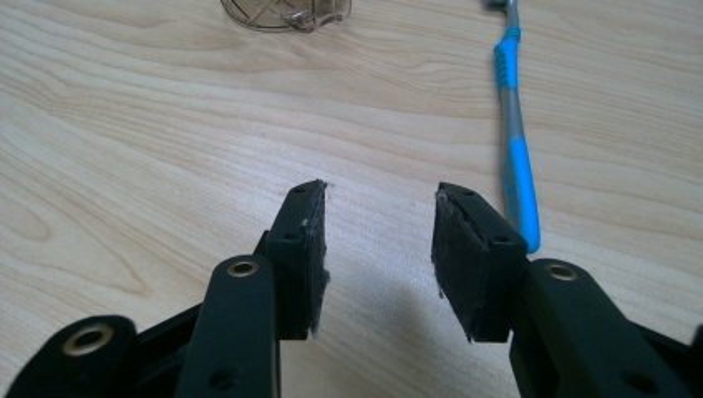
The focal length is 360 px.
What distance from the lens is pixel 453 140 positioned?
0.530ft

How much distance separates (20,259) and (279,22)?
0.160 meters

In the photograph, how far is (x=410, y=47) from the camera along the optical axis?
19.6 cm

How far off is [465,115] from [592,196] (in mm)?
64

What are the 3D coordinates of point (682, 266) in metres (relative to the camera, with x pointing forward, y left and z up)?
(0.131, -0.121, -0.025)

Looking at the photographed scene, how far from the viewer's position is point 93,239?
13.7 cm

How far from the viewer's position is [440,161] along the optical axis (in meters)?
0.156

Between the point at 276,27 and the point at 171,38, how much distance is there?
59 millimetres

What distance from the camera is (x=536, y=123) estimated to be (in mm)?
167

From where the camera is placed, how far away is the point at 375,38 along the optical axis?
0.654ft

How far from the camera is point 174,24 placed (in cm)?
20.8

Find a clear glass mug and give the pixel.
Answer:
[286,12]

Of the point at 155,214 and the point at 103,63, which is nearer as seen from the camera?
the point at 155,214

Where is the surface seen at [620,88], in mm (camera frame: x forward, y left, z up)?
(179, -135, 55)

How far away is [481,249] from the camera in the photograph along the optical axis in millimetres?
74

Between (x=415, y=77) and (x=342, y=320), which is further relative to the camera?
(x=415, y=77)

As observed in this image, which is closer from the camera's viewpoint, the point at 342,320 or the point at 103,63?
the point at 342,320
